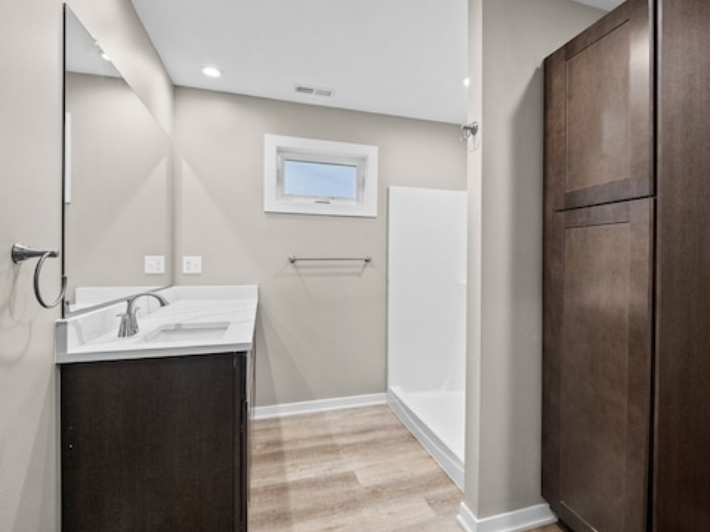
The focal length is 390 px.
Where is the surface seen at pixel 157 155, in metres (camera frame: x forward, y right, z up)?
(2.32, -1.10, 0.63)

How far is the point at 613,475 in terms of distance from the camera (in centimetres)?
124

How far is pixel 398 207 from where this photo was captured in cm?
304

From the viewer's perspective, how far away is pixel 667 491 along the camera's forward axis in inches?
43.5

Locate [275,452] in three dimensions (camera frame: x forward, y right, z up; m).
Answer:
(2.38, -0.45, -1.11)

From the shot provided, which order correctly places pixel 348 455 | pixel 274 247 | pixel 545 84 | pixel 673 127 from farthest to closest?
pixel 274 247 > pixel 348 455 > pixel 545 84 > pixel 673 127

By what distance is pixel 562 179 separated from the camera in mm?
1470

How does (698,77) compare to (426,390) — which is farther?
(426,390)

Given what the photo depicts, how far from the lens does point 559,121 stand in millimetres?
1478

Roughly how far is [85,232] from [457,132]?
8.94ft

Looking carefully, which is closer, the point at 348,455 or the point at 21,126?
the point at 21,126

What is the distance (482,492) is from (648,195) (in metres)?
1.31

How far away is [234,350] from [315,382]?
1727 mm

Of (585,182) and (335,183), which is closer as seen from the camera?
(585,182)

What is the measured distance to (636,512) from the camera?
1148mm

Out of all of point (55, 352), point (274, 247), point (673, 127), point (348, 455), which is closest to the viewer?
point (673, 127)

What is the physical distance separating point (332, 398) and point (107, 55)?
2.44 metres

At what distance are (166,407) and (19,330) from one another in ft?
1.46

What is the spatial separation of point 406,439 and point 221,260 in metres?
1.74

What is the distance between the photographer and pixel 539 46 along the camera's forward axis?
62.7 inches

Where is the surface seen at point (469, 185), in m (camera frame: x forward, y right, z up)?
(1.65, 0.52, 0.36)

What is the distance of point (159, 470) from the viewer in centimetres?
133

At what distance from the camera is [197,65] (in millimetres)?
2454
